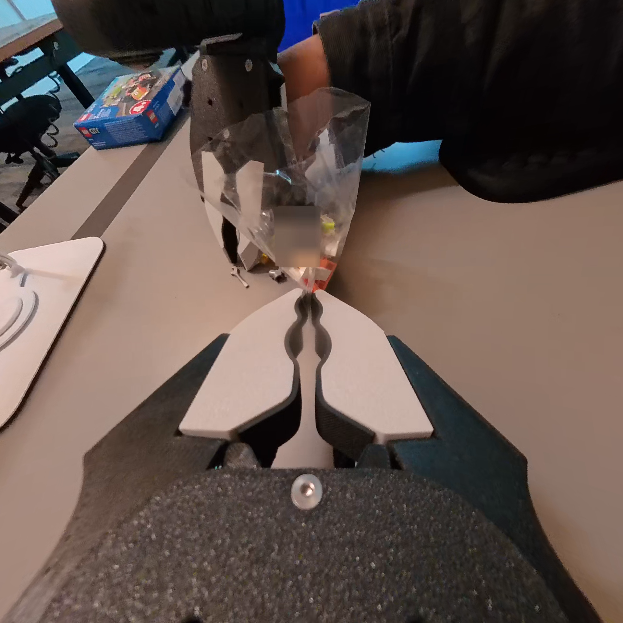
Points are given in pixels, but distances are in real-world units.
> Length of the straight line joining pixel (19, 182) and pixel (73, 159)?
0.811 meters
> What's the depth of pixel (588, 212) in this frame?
0.209 meters
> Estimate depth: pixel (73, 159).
1.906 meters
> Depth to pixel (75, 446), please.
0.191 meters
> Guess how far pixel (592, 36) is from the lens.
0.175 meters
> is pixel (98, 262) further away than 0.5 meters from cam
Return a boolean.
false
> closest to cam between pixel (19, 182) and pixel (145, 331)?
pixel (145, 331)
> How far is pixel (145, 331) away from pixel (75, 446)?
0.094 meters
